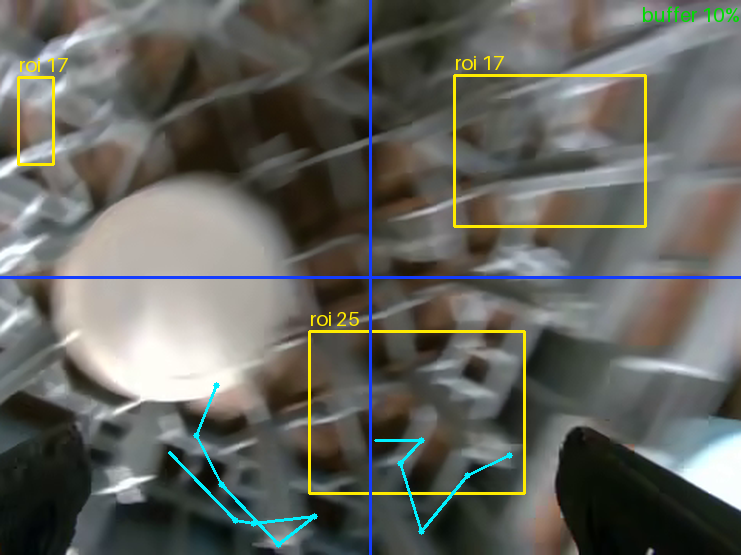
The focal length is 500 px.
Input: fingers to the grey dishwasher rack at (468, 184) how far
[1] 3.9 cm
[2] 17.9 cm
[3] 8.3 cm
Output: [2]
